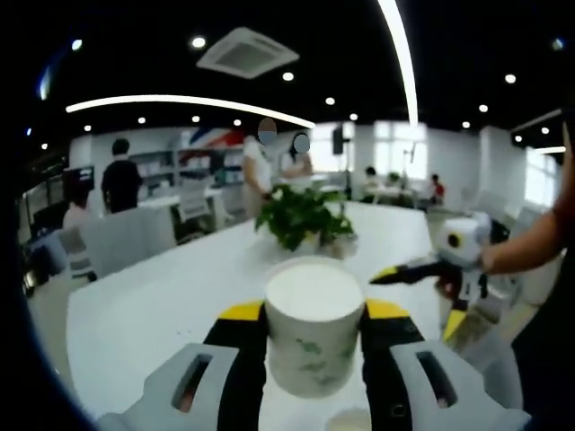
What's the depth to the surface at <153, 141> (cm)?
about 334.6 centimeters
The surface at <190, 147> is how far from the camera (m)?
about 4.297 meters
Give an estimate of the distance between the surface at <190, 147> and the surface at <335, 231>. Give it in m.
about 5.288 meters
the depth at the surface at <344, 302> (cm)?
about 8.1 centimeters
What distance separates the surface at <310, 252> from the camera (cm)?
about 81.2 centimeters
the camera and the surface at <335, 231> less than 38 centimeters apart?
no
